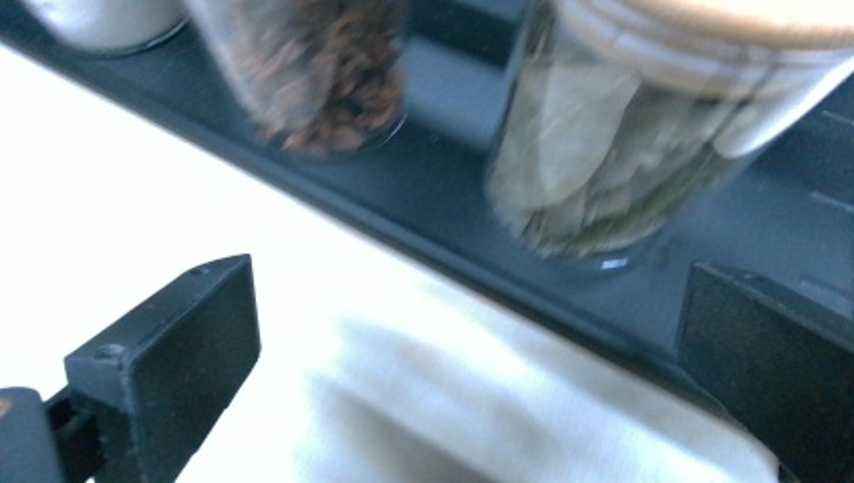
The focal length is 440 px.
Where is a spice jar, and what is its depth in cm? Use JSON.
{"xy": [303, 53], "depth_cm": 12.3}
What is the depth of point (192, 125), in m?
0.16
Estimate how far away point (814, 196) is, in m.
0.15
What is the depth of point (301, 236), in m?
0.15
